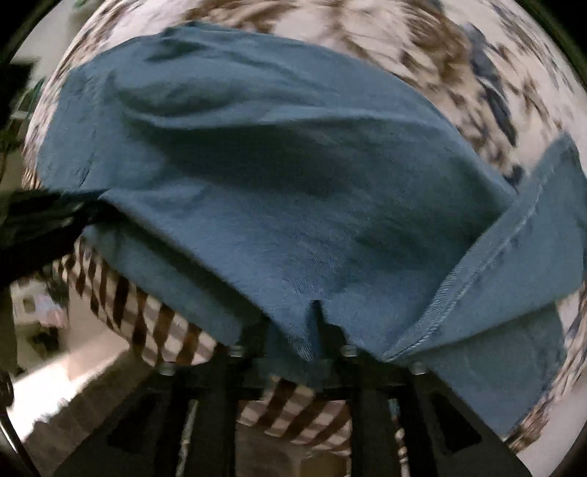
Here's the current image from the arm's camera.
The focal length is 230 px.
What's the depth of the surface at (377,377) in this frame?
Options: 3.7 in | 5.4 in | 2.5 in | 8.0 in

2.5 in

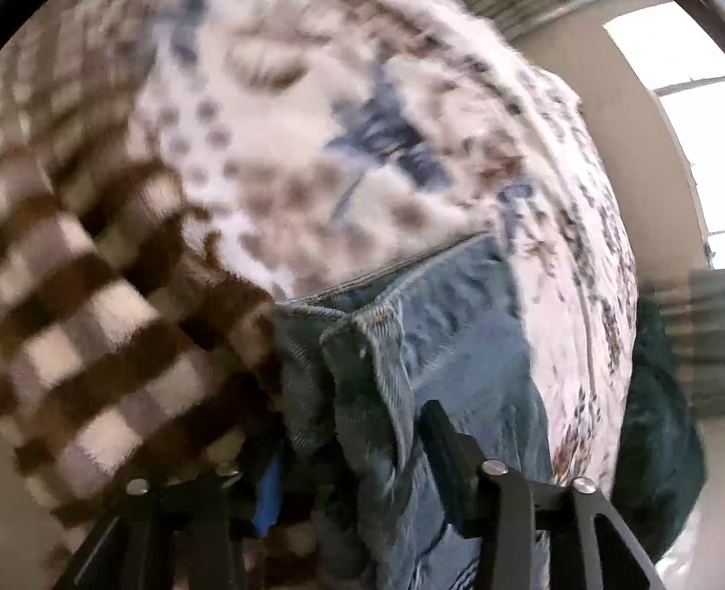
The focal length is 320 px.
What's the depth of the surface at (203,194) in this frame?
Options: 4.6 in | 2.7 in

4.6 in

